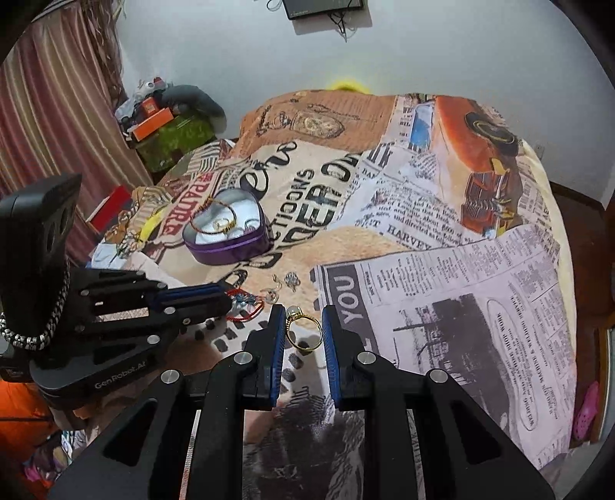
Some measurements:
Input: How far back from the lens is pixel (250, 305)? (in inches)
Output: 7in
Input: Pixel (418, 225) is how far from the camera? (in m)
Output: 0.22m
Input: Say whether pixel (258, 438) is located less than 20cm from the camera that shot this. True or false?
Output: true
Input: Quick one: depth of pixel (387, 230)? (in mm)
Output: 212mm
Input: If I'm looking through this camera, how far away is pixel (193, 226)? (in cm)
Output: 26cm
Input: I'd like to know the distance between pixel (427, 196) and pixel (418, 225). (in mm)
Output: 72mm
